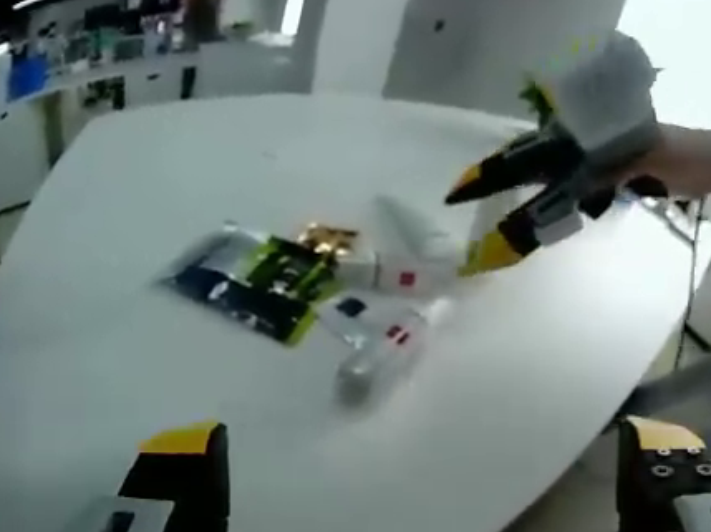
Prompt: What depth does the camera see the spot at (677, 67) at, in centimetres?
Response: Roughly 118.8 cm.

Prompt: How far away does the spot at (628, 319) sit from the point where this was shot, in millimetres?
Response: Roughly 352 mm.

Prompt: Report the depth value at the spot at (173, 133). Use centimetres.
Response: Its depth is about 64.0 cm.

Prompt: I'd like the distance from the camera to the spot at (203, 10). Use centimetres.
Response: Maybe 275.1 cm.

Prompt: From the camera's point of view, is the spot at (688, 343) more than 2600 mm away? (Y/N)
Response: N

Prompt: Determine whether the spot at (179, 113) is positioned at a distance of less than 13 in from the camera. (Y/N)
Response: N

